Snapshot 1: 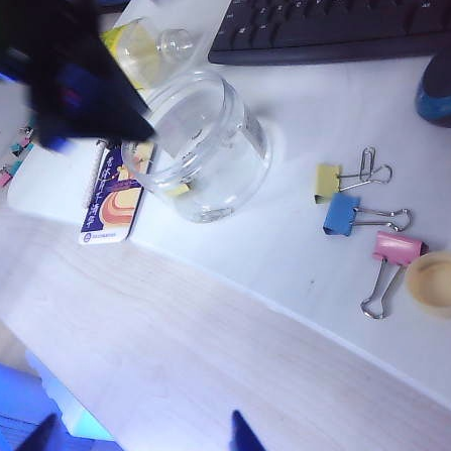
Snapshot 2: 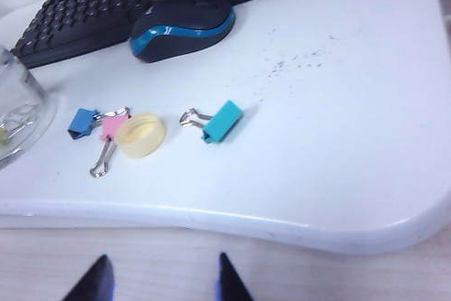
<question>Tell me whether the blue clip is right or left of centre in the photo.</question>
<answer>Left</answer>
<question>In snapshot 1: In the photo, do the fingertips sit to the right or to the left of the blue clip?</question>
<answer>Left</answer>
